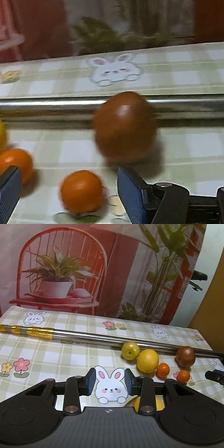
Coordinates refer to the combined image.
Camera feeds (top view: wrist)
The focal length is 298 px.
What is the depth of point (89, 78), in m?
0.410
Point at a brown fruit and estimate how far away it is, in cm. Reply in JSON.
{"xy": [124, 127], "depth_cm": 24.4}
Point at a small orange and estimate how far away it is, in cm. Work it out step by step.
Position in the image: (82, 190)
Endpoints: (80, 170), (83, 213)
Apparent size = √((83 − 80)² + (213 − 170)²) = 43 px
Physical size ≈ 3.5 cm
Distance from the camera = focal length × physical size ÷ apparent size = 298 × 3.5 ÷ 43 = 24.3 cm
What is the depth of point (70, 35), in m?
0.665
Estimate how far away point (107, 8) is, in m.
0.616
